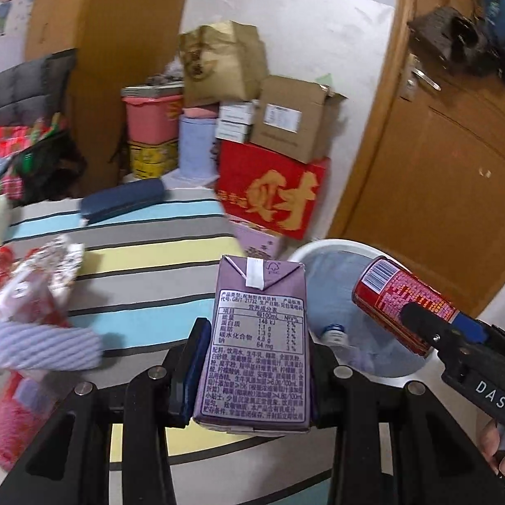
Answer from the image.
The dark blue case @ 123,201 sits 0.334 m from the camera.
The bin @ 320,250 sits 0.355 m from the camera.
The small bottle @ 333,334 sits 0.375 m from the camera.
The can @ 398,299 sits 0.161 m from the camera.
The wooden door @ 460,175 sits 0.629 m from the camera.
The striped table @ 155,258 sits 0.286 m from the camera.
